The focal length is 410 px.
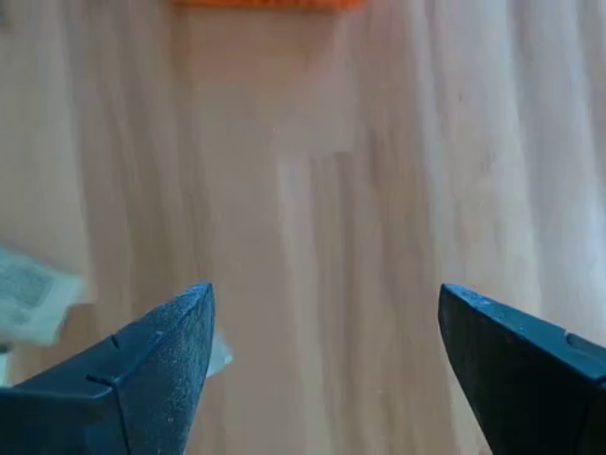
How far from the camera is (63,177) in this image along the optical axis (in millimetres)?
177

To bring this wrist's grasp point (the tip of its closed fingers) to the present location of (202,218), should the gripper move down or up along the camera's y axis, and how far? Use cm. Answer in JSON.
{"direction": "up", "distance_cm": 2.3}

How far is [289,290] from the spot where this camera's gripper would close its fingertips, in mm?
88

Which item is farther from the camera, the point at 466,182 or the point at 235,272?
the point at 466,182

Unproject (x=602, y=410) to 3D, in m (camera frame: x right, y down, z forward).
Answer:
(0.042, 0.026, 0.059)

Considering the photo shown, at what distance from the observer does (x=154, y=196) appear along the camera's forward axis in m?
0.185

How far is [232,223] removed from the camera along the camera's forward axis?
191mm

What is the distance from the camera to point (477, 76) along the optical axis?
219mm

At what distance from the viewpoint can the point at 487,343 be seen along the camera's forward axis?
0.085m

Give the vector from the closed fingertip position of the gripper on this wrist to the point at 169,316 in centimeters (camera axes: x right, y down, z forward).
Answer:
(-3.5, -0.1, -2.5)

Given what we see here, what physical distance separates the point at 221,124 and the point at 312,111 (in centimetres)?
4.4

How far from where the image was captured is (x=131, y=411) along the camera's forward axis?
62mm

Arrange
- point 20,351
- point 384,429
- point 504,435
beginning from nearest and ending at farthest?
point 504,435, point 20,351, point 384,429

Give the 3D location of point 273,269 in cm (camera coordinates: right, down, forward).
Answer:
(-1.4, 2.0, 19.5)

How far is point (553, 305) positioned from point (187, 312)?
8.39 inches

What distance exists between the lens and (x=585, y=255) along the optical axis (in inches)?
9.00

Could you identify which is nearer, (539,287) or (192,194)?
(192,194)

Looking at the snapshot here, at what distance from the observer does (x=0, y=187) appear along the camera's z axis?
6.77 inches

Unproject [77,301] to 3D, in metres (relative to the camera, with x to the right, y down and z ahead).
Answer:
(-0.099, 0.032, 0.177)

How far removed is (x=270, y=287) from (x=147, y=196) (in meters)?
0.070

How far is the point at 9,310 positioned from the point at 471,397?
0.594ft

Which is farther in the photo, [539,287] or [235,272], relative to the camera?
[539,287]

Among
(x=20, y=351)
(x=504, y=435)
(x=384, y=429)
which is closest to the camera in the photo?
(x=504, y=435)

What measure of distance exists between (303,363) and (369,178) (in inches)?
3.75

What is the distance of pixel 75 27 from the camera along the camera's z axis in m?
0.180

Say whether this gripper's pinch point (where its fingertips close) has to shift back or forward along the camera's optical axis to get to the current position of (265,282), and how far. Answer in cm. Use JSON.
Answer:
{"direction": "forward", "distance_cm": 8.4}

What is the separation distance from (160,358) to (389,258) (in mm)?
151
